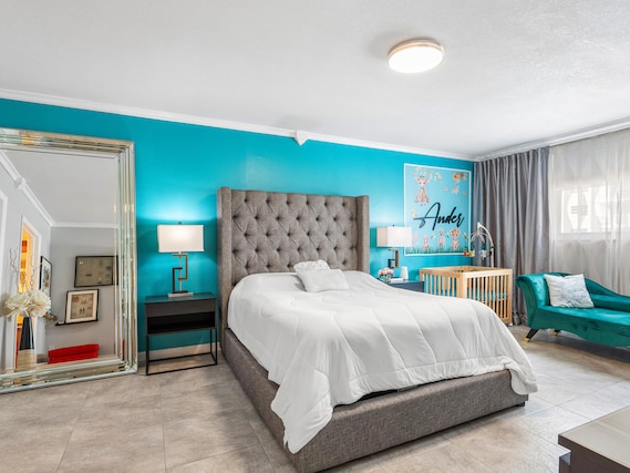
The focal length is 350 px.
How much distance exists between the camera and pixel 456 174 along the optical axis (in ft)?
16.4

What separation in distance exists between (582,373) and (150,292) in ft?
12.5

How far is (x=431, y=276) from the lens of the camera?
4.49 meters

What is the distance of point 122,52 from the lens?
7.46 feet

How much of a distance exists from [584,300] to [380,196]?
2431 millimetres

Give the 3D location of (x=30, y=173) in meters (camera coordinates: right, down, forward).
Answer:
(-2.29, -0.51, 2.92)

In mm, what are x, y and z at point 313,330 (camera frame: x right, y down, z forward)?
(-3, 470, 1758)

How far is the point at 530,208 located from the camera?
437 centimetres

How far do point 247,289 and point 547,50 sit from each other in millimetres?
2753

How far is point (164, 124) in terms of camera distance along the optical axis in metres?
3.37

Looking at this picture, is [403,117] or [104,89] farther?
[403,117]

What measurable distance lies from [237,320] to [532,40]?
284cm

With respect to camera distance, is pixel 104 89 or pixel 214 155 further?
pixel 214 155

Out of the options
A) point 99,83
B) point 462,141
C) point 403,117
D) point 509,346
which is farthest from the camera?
point 462,141

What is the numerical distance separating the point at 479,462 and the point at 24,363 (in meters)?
3.24

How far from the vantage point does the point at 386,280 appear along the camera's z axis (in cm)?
398

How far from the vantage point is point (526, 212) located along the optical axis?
442 centimetres

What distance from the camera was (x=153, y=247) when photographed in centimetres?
332

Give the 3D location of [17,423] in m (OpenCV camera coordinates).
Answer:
(-1.81, 1.14, 2.21)

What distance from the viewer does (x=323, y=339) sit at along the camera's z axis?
66.8 inches

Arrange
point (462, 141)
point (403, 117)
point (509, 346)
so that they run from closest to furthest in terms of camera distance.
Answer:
point (509, 346) → point (403, 117) → point (462, 141)

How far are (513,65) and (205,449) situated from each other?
120 inches
